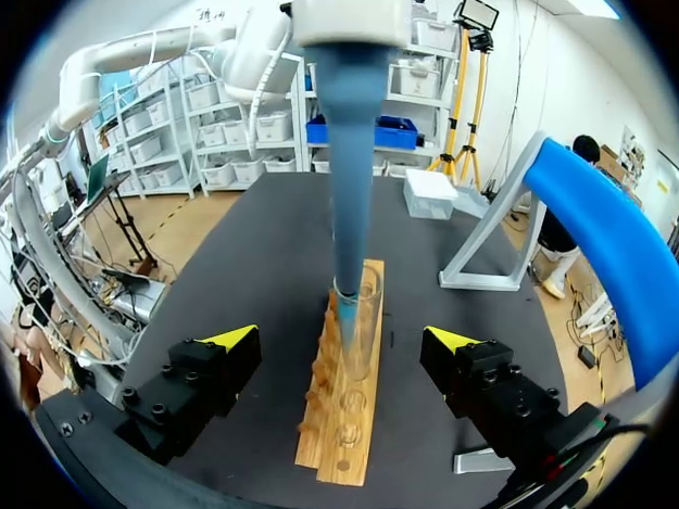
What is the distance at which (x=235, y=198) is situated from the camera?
6.907ft

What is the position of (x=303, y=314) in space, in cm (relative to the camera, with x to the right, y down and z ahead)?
(-5.1, 8.5, 31.7)

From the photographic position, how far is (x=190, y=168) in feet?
6.92

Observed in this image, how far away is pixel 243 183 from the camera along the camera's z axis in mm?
2053

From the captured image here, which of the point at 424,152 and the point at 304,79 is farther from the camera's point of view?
the point at 424,152

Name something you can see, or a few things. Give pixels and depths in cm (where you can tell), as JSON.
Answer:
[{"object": "rack", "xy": [340, 435], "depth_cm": 13.6}, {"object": "blue bar", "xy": [604, 240]}, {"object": "clear test tube", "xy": [360, 327]}]

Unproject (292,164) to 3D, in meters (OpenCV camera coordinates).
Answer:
(-0.410, -0.785, 1.868)

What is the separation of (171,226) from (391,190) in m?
2.18

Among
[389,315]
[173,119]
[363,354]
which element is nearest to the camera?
[363,354]

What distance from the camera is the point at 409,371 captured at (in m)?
0.25

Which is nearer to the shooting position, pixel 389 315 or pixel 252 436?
pixel 252 436

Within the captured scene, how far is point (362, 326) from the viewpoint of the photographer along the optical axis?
0.11m

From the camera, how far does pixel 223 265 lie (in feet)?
1.27

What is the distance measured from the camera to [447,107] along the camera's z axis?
1304mm

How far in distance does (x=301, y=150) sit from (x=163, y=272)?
1473 millimetres

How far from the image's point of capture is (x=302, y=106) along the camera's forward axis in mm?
1472

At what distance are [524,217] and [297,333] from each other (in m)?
2.69

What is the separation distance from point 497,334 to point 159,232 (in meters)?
2.51
